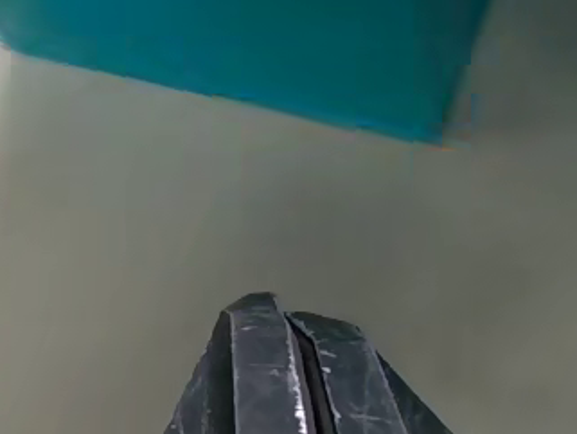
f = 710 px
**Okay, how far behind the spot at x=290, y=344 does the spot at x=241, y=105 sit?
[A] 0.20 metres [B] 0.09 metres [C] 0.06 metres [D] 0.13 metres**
B

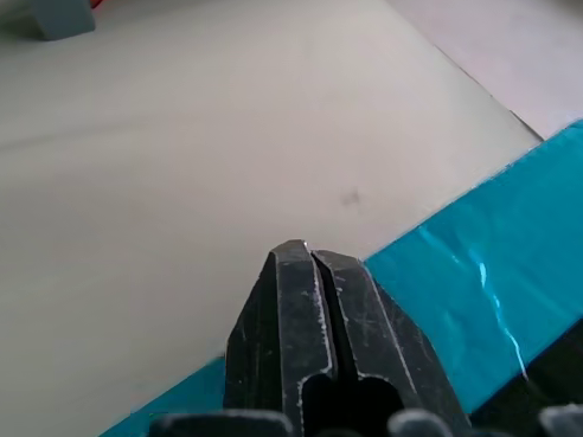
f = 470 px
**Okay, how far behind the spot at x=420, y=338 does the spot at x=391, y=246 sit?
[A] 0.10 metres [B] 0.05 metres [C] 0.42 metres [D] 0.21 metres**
B

